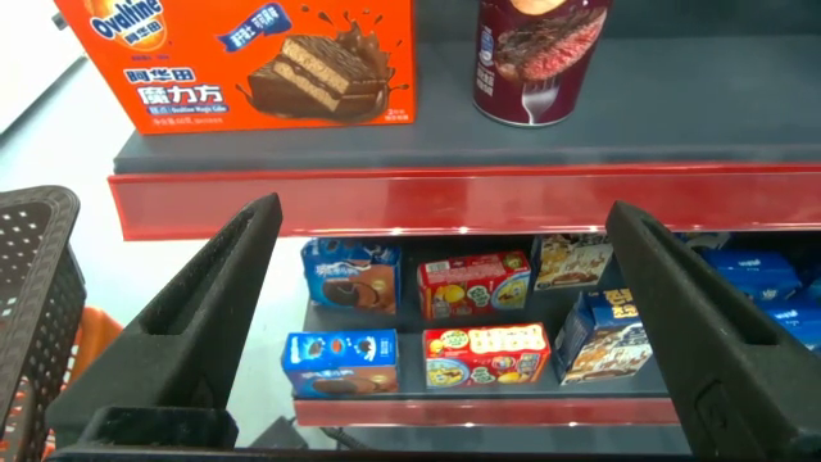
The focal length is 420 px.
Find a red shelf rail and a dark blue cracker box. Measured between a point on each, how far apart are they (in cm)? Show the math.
Red shelf rail: at (702, 196), depth ≈ 23.2 cm
Dark blue cracker box: at (338, 363), depth ≈ 47.9 cm
Difference in the image plane ≈ 29.7 cm
Depth difference = 47.9 - 23.2 = 24.7 cm
Total distance = √(difference in the image plane² + depth difference²) = √(29.7² + 24.7²) = 38.6 cm
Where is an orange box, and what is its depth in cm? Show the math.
Position in the image: (214, 64)
Edge pixels: (98, 66), (413, 66)
Apparent span = 413 - 98 = 315 px
Actual span ≈ 17.4 cm
Distance = focal length · actual span / apparent span = 420 · 17.4 / 315 = 23.2 cm
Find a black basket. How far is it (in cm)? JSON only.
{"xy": [41, 277], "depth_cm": 26.3}
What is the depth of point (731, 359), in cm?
7.5
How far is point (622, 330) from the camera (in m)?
0.443
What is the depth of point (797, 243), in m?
0.541
